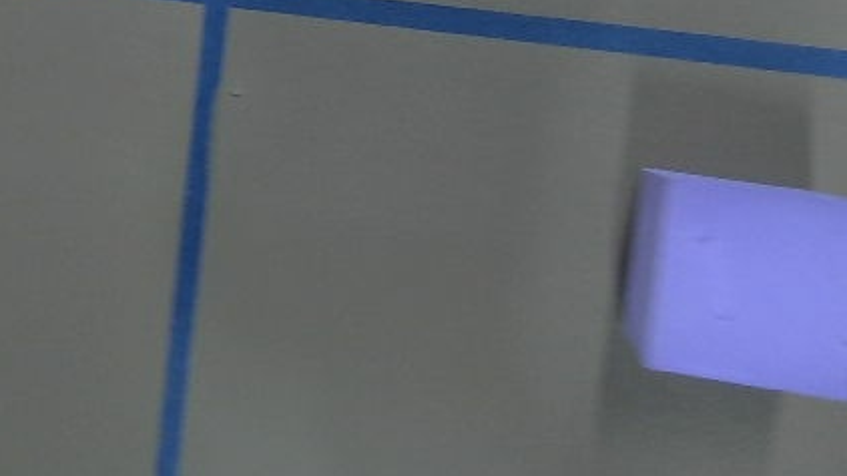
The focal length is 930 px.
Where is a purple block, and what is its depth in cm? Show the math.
Location: (751, 276)
Edges: (737, 381), (764, 186)
Size in pixels = √((764 − 737)² + (381 − 186)²) = 197 px
Actual size ≈ 6.0 cm
Distance = focal length × actual size / size in pixels = 930 × 6.0 / 197 = 28.3 cm
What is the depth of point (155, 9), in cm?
36.9
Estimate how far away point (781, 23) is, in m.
0.330
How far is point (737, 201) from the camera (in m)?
0.280
